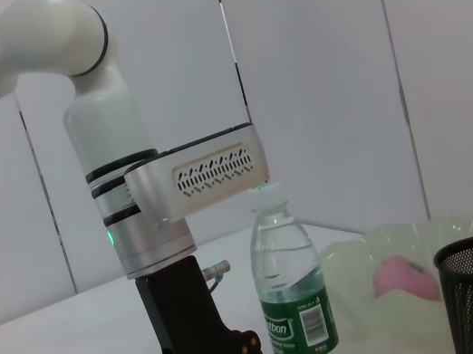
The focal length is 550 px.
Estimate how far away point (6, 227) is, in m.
0.927
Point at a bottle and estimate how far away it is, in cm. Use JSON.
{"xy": [288, 279], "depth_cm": 46.8}
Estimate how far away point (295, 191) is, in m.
1.023
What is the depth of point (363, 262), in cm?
64.7
